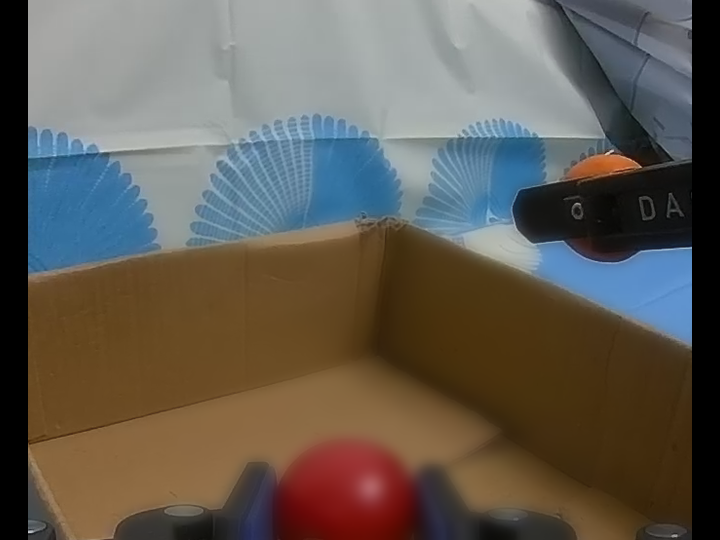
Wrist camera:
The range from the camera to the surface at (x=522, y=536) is ten centimetres.
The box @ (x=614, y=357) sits thirty-seven centimetres from the camera.
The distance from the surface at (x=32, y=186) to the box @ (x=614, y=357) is forty-eight centimetres.
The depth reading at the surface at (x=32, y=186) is fifty-eight centimetres.
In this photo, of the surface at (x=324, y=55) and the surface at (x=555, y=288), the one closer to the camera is the surface at (x=555, y=288).
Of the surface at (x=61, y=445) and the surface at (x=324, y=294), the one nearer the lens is the surface at (x=61, y=445).
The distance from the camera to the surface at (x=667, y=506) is thirty-five centimetres.
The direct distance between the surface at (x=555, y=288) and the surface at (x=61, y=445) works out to thirty centimetres.
